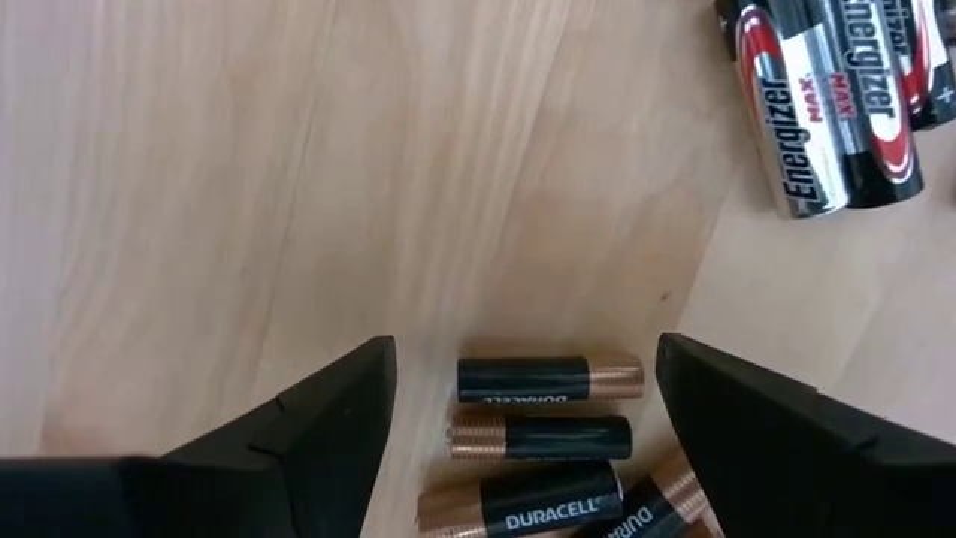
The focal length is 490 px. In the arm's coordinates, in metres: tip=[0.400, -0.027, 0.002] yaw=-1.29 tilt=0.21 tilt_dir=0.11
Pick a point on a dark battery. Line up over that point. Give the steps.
Dark battery: at (486, 435)
Where the gripper would land: (526, 354)
Gap right in the image ≈ -0.009 m
Gap up in the image ≈ -0.018 m
Image right, in the arm's axes = (cos(yaw), sin(yaw)) = (cos(-1.29), sin(-1.29)) = (0.277, -0.961)
Image up, in the arm's axes = (-sin(yaw), cos(yaw)) = (0.961, 0.277)
Move = gap right × image right + gap up × image up = -0.009 × (0.277, -0.961) + (-0.018) × (0.961, 0.277) = (-0.020, 0.004) m
Goal = tip + move = (0.400, -0.027) + (-0.020, 0.004) = (0.380, -0.023) m
Distance to move = √((-0.020)² + 0.004²) = 0.02040 m
Already lined up (within 0.02 m)? 0.02040 ≥ 0.02, so no
